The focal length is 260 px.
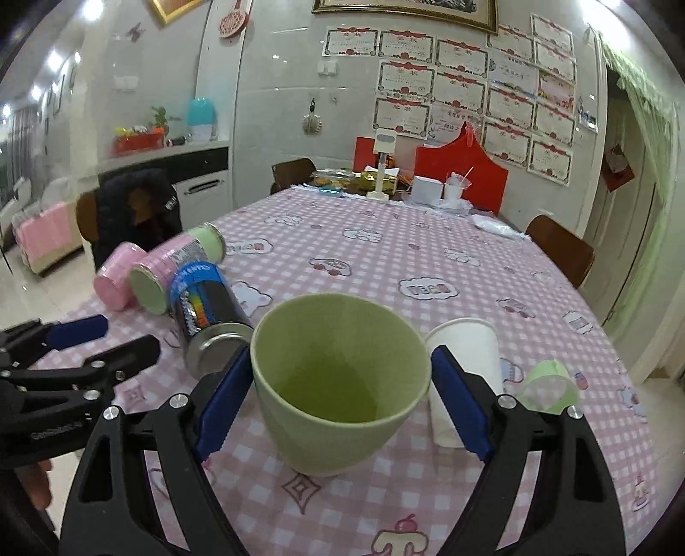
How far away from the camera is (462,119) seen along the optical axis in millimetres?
1013

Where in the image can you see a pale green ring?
(551, 385)

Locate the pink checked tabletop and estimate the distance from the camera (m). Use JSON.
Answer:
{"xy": [406, 264], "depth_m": 0.433}

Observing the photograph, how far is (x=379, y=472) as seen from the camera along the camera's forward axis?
0.483ft

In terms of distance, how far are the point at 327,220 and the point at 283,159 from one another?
3.228 feet

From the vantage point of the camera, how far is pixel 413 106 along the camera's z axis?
1053 mm

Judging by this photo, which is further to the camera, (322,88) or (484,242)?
(322,88)

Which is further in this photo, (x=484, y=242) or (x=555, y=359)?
(x=484, y=242)

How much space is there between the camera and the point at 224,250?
1.127 ft

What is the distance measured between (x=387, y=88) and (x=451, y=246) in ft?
3.279

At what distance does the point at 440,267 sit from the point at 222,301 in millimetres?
364

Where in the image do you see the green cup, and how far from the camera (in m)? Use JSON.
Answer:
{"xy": [338, 385], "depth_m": 0.159}

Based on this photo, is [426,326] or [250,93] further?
[250,93]

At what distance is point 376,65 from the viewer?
0.989 meters

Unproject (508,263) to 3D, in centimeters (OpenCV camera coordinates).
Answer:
(37.3, -3.5, 50.6)

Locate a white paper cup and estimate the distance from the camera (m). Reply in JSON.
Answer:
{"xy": [472, 346], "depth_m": 0.178}

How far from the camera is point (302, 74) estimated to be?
1091 mm

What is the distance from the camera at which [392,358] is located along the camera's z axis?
0.445 feet

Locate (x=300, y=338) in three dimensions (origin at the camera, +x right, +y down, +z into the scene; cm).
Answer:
(-2.3, 3.4, 14.5)

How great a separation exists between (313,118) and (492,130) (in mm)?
917

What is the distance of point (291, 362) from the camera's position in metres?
0.146
